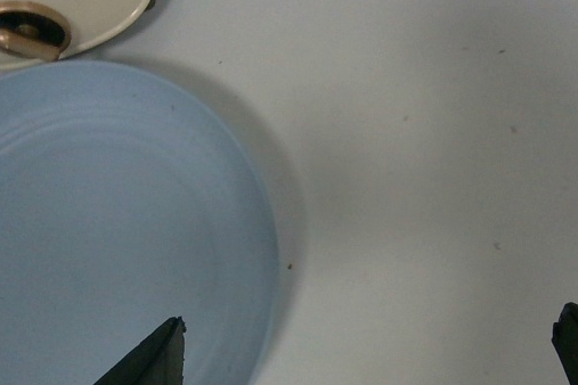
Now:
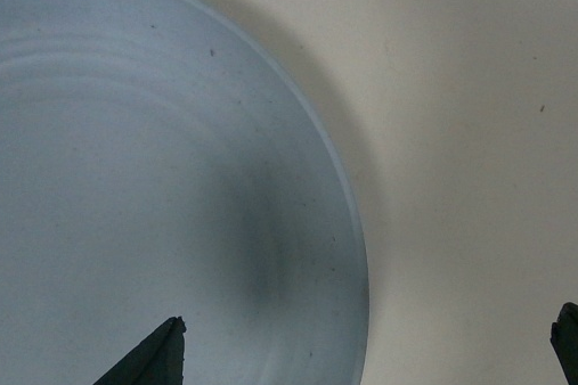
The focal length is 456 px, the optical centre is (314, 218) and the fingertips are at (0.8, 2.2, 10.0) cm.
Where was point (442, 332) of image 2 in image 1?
[348, 280]
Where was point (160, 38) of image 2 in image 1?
[138, 102]
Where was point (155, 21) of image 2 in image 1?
[134, 92]
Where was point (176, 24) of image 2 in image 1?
[148, 92]
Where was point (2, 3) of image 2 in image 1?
[35, 93]
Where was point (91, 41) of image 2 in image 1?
[95, 109]
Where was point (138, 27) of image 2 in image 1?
[124, 97]
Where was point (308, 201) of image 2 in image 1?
[242, 197]
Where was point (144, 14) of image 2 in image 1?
[127, 88]
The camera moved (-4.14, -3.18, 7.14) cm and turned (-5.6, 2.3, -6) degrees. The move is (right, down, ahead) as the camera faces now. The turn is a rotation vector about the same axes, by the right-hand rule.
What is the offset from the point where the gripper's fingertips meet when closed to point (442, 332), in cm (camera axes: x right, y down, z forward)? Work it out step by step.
Match in image 1: (348, 280)
Lens distortion: small
Corrected for the turn = (348, 280) rotated by (5.6, -2.3, 6) degrees = (325, 237)
Parallax in x = 325 - 442 = -117 px
Pixels from centre = 325 - 314 = 11 px
Depth = (focal length · move right - pixels from centre · move ahead) / parallax = (456 · (-4.14) - 11 · 7.14) / (-117) = (-1887.84 - 78.54) / (-117) = -1966.38 / (-117) = 16.8 cm
Right of the camera = (x - centre x) · depth / focal length = (442 - 314) · 16.8 / 456 = 4.7 cm
Down from the camera = (y - centre y) · depth / focal length = (332 - 218) · 16.8 / 456 = 4.2 cm
From the fingertips = (right, down, depth) - fingertips = (4.7, 4.2, 16.8) - (0.8, 2.2, 10.0) = (3.9, 2.0, 6.8) cm
Would closing now pinch that exact spot? no
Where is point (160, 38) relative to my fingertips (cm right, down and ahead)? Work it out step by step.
Match in image 1: (138, 102)
Lens distortion: small
Corrected for the turn = (138, 102) rotated by (5.6, -2.3, 6) degrees = (127, 31)
Parallax in x = 127 - 160 = -33 px
Pixels from centre = 127 - 314 = -187 px
Depth = (focal length · move right - pixels from centre · move ahead) / parallax = (456 · (-4.14) - (-187) · 7.14) / (-33) = (-1887.84 - (-1335.18)) / (-33) = -552.66 / (-33) = 16.7 cm
Right of the camera = (x - centre x) · depth / focal length = (160 - 314) · 16.7 / 456 = -5.6 cm
Down from the camera = (y - centre y) · depth / focal length = (38 - 218) · 16.7 / 456 = -6.6 cm
From the fingertips = (right, down, depth) - fingertips = (-5.6, -6.6, 16.7) - (0.8, 2.2, 10.0) = (-6.4, -8.8, 6.7) cm
Would closing now pinch that exact spot? no
